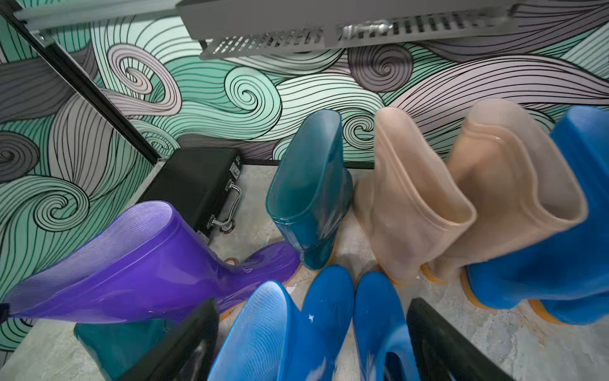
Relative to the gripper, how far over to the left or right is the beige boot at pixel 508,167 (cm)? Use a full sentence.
The lateral move that lines the hand up with the beige boot at pixel 508,167 is 19.5 cm to the right.
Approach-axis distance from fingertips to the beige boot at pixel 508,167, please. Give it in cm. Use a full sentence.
The fingertips would come level with the beige boot at pixel 508,167 after a forward move of 13.6 cm.
